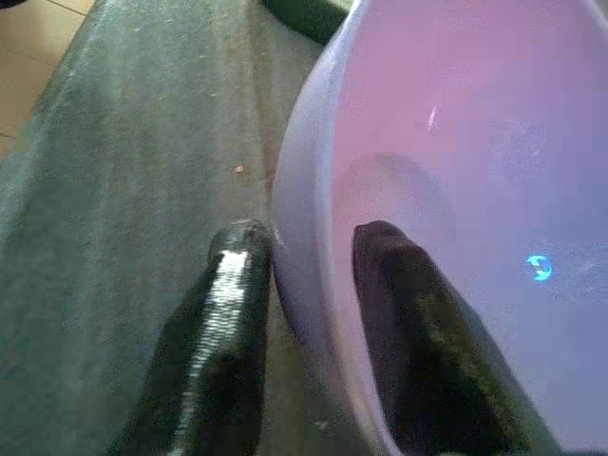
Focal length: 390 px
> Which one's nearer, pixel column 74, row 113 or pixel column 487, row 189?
Pixel column 74, row 113.
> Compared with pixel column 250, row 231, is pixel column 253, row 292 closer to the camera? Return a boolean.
True
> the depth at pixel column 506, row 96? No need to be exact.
Approx. 15 cm.
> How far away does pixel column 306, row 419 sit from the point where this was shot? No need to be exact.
Approx. 10 cm.
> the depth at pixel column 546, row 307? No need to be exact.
Approx. 16 cm.
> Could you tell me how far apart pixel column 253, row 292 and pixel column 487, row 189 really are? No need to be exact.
Approx. 13 cm.
